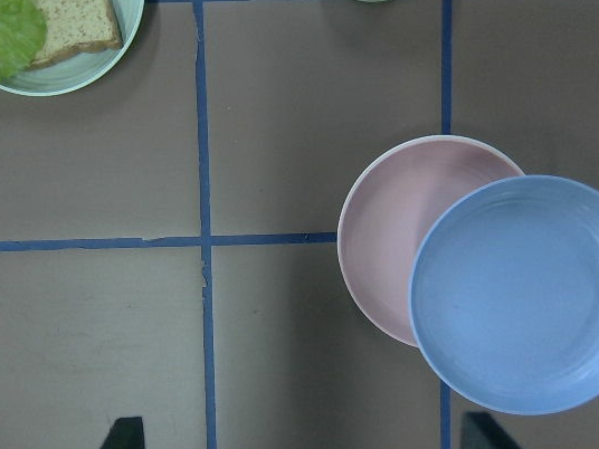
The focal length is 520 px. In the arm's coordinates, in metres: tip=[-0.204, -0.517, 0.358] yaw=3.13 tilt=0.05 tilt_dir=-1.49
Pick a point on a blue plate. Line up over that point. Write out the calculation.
Blue plate: pixel (513, 277)
Where the gripper would land: (273, 276)
Offset right in the image ≈ 0.216 m
Offset up in the image ≈ 0.007 m
Image right, in the arm's axes = (cos(yaw), sin(yaw)) = (cos(3.13), sin(3.13)) = (-1.000, 0.012)
Image up, in the arm's axes = (-sin(yaw), cos(yaw)) = (-0.012, -1.000)
Move = offset right × image right + offset up × image up = 0.216 × (-1.000, 0.012) + 0.007 × (-0.012, -1.000) = (-0.216, -0.004) m
Target = tip + move = (-0.204, -0.517) + (-0.216, -0.004) = (-0.420, -0.521) m
Distance to move = √((-0.216)² + (-0.004)²) = 0.216 m
Already lined up (within 0.02 m)? 0.216 ≥ 0.02, so no
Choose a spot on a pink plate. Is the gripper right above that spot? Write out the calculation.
Pink plate: pixel (418, 179)
Where the gripper would land: (273, 276)
Offset right in the image ≈ 0.145 m
Offset up in the image ≈ 0.099 m
Image right, in the arm's axes = (cos(yaw), sin(yaw)) = (cos(3.13), sin(3.13)) = (-1.000, 0.012)
Image up, in the arm's axes = (-sin(yaw), cos(yaw)) = (-0.012, -1.000)
Move = offset right × image right + offset up × image up = 0.145 × (-1.000, 0.012) + 0.099 × (-0.012, -1.000) = (-0.146, -0.097) m
Target = tip + move = (-0.204, -0.517) + (-0.146, -0.097) = (-0.350, -0.614) m
Distance to move = √((-0.146)² + (-0.097)²) = 0.175 m
Lined up (within 0.02 m)? 0.175 ≥ 0.02, so no
